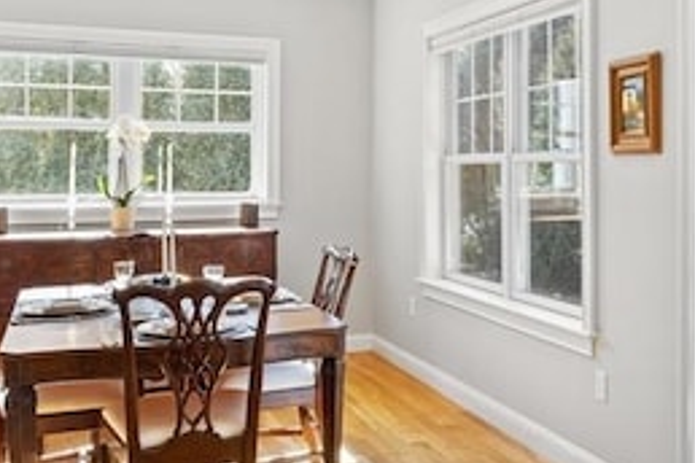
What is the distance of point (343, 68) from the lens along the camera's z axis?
6.16 m

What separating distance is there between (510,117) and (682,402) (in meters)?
1.82

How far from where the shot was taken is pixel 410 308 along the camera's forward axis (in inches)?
220

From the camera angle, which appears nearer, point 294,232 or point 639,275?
point 639,275

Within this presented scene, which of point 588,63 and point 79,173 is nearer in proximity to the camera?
point 588,63

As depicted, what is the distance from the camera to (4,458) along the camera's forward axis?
3.90 meters

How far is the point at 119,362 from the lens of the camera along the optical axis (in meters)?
3.01

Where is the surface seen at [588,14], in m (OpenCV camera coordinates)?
(0.95, -0.85, 3.45)

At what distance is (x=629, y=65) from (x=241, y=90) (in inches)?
131

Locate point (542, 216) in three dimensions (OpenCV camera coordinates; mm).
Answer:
(911, -69, 4153)

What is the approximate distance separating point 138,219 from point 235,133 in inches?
31.5

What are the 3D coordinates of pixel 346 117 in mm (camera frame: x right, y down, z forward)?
(11, -774, 6187)

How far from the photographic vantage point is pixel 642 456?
322 cm

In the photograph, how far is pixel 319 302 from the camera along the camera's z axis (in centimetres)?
422

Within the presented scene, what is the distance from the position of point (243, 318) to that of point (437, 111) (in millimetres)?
2259

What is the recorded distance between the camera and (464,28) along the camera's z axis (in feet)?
15.4

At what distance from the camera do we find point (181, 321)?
2.91 meters

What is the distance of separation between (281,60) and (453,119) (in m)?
1.44

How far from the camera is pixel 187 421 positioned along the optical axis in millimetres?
3050

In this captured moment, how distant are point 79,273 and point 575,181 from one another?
9.30 feet

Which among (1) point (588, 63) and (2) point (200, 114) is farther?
(2) point (200, 114)
